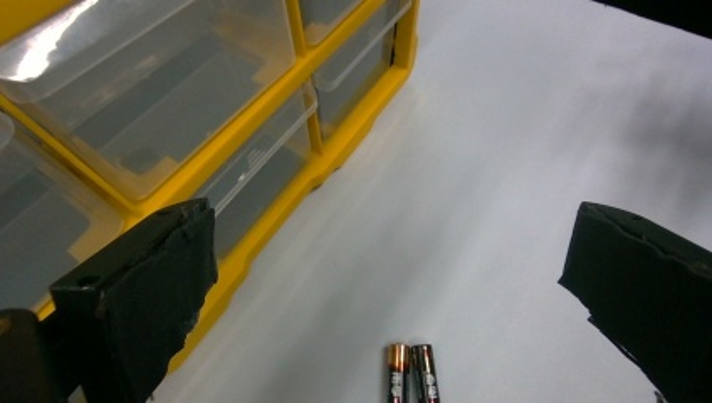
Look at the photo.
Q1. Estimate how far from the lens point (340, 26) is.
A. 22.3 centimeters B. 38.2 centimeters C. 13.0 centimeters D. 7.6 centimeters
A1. A

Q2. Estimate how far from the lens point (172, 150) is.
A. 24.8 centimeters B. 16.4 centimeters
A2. B

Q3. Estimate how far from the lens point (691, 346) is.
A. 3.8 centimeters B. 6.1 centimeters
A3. B

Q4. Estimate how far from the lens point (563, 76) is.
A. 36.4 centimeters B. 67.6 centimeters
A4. A

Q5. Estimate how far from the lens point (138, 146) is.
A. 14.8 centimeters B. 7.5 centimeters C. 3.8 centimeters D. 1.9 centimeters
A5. A

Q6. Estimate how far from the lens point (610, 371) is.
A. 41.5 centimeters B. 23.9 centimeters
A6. B

